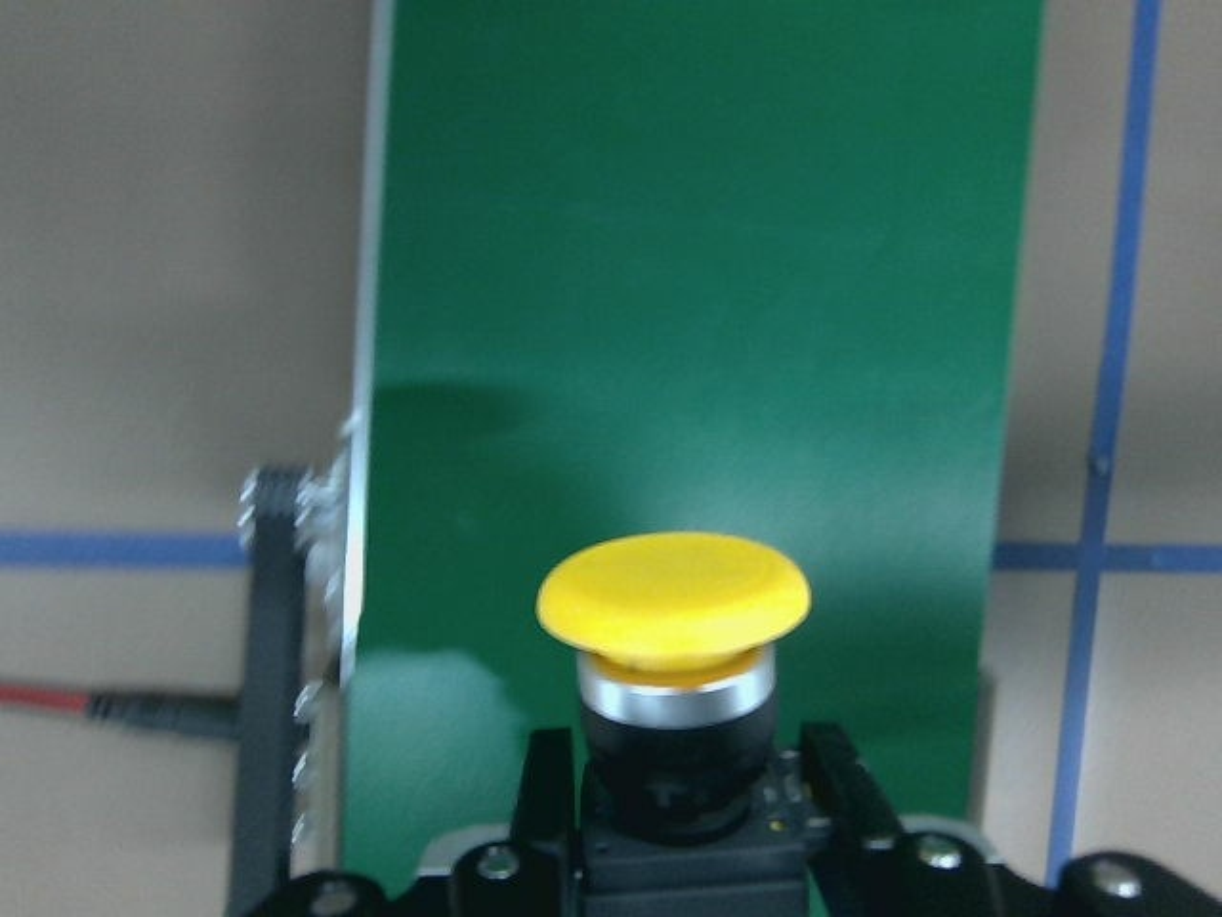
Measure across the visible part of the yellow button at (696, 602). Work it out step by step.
True size ≈ 4.1 cm
Edges: (539, 602), (810, 602)
Size in the image = 810 - 539 = 271 px
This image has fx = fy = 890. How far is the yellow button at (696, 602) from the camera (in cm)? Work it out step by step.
Distance from the camera = focal length * true size / size in the image = 890 * 4.1 / 271 = 13.5 cm
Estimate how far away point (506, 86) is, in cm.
18.3
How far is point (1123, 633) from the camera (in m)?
0.312
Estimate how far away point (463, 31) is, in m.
0.180
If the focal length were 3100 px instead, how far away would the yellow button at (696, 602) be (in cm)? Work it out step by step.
Distance from the camera = focal length * true size / size in the image = 3100 * 4.1 / 271 = 46.9 cm
